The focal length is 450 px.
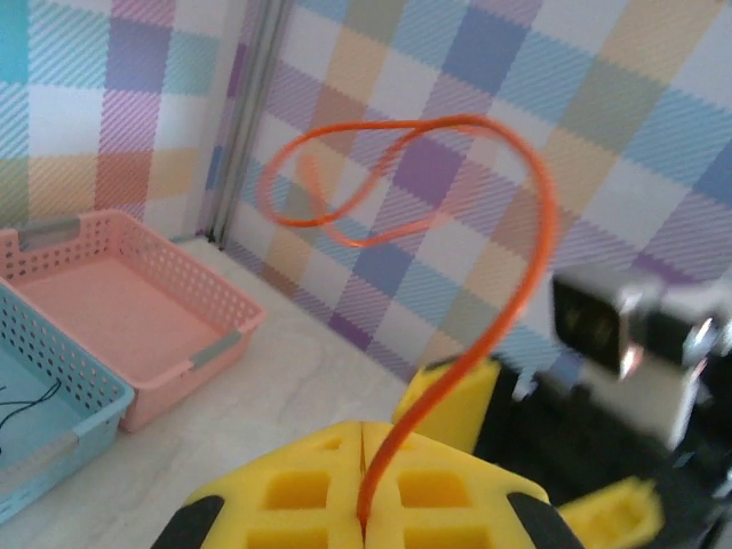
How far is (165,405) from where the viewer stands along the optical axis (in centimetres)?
49.8

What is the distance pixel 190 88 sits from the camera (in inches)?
26.69

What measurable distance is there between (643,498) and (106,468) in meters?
0.46

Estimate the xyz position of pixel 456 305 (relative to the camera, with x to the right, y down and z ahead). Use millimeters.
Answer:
(155, 48, 716)

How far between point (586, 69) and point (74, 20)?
600 mm

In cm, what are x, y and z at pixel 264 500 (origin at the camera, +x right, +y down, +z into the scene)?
(-1.4, 3.3, 6.7)

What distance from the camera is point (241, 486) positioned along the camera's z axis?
6.6cm

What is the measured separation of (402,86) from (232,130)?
0.32 metres

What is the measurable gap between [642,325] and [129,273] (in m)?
0.68

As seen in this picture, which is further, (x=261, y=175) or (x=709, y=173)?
(x=261, y=175)

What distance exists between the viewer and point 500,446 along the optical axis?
0.25 metres

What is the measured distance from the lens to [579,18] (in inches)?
21.08

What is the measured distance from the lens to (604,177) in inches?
22.48

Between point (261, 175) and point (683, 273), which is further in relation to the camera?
point (261, 175)

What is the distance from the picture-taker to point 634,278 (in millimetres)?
188

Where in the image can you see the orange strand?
(549,223)

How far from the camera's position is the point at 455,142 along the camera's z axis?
0.65 meters

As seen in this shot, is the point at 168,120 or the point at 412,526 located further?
the point at 168,120
